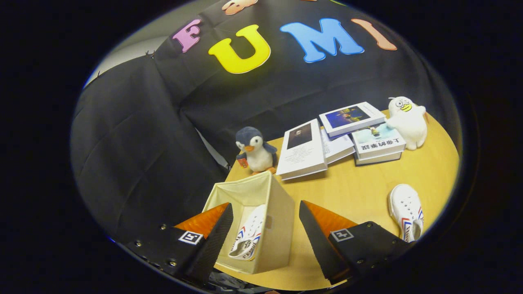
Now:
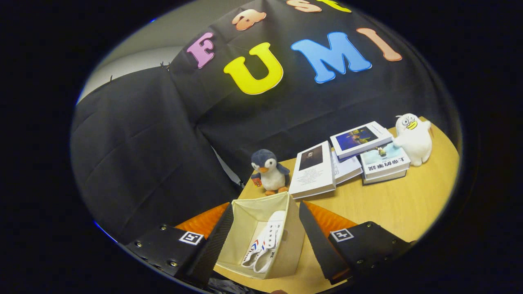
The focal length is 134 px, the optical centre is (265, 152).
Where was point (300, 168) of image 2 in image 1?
[289, 146]
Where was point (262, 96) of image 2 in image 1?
[248, 76]
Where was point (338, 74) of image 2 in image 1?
[329, 55]
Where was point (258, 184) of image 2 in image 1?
[244, 165]
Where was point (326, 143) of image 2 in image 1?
[315, 120]
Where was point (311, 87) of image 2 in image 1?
[300, 66]
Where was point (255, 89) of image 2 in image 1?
[240, 68]
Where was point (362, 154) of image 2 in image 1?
[353, 133]
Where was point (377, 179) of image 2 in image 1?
[371, 160]
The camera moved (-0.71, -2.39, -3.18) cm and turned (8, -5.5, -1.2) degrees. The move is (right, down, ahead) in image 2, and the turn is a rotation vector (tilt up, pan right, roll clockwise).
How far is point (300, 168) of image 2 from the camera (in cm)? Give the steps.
Match in image 1: (289, 146)
Lens distortion: small
Without the rotation = (289, 146) rotated by (-8, 5.5, 1.2) degrees = (303, 165)
Parallax in x = 303 - 300 = 3 px, too small to triangulate
Depth ≈ 54.2 cm
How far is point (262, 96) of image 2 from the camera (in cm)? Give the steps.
Match in image 1: (248, 76)
Lens distortion: too large to triangulate
Depth ≈ 74.9 cm
